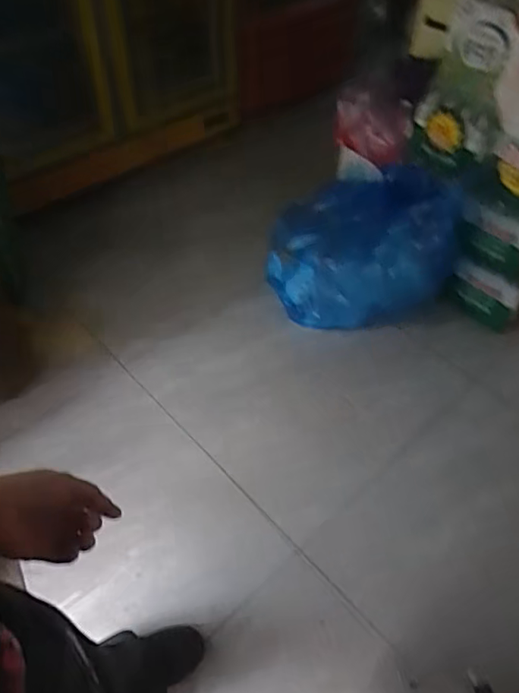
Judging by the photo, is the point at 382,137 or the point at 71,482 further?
the point at 382,137

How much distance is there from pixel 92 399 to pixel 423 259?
1.093m

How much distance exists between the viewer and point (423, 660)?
1196 millimetres

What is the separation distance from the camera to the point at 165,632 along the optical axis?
1.205 m

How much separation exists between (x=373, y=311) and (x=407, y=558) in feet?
2.495

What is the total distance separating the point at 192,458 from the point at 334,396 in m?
0.464

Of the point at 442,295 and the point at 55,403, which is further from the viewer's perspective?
the point at 442,295

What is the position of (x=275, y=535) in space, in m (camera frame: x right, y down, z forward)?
(0.043, 0.494, 1.391)

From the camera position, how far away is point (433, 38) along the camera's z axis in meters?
1.867

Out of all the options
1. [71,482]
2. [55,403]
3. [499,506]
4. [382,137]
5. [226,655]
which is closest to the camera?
[71,482]

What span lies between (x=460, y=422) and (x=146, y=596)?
996mm

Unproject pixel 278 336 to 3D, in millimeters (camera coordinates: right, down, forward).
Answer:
(65, -34, 1778)

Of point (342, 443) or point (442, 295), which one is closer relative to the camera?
point (342, 443)

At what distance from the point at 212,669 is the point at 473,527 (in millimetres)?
743

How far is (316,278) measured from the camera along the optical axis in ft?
5.708

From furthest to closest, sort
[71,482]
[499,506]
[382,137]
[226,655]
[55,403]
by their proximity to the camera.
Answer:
1. [382,137]
2. [55,403]
3. [499,506]
4. [226,655]
5. [71,482]

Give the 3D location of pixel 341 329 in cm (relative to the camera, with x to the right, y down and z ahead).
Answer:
(27.6, -5.8, 179.6)

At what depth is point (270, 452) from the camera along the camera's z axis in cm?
152.8

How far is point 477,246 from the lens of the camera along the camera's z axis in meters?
1.673

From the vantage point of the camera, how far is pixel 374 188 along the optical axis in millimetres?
1639

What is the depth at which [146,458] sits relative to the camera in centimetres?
150.4

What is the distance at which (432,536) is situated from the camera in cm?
138.3

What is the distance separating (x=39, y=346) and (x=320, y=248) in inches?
36.34
